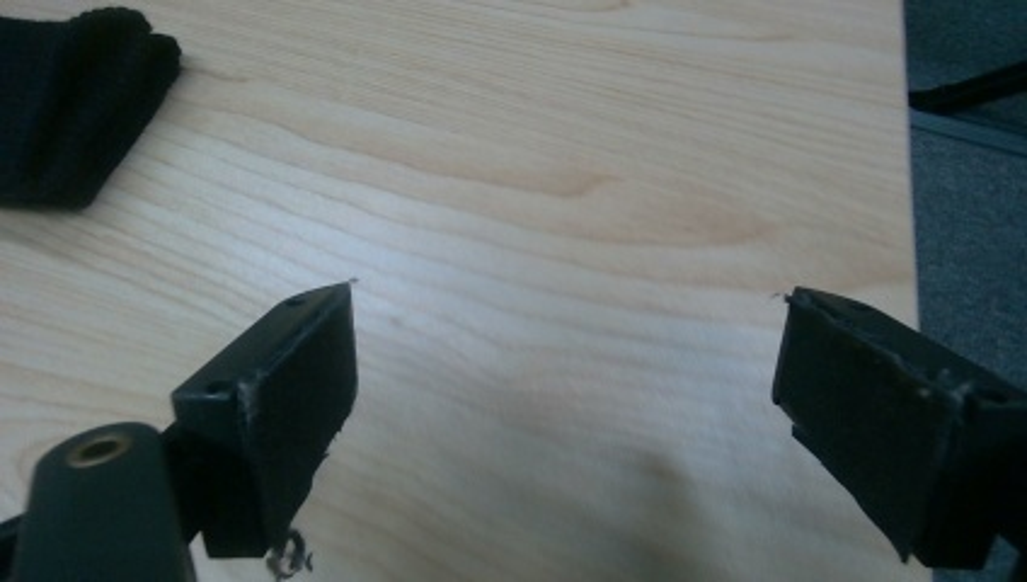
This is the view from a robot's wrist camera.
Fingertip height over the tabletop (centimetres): 2.6
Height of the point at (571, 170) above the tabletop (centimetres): 0.0
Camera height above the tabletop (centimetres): 12.6
